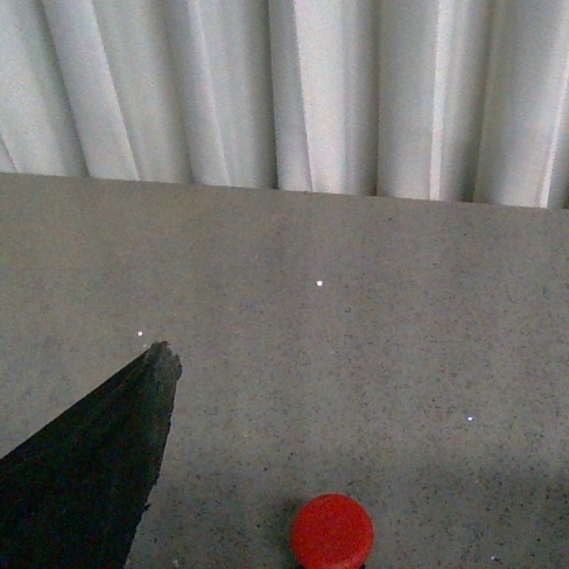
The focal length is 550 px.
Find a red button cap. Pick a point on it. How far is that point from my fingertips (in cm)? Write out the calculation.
Where the fingertips would meet: at (389, 364), depth: about 10.2 cm
Red button cap: at (332, 538), depth: about 24.6 cm
Forward = object depth - fingertip depth = 24.6 - 10.2 = 14.4 cm
Right of the fingertips: about -1.3 cm
Down from the fingertips: about 11.0 cm
Distance = sqrt(forward^2 + right^2 + down^2) = sqrt(14.4^2 + (-1.3)^2 + 11.0^2) = 18.2 cm
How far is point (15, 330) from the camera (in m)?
0.485
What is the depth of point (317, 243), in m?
0.614
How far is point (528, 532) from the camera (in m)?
0.316
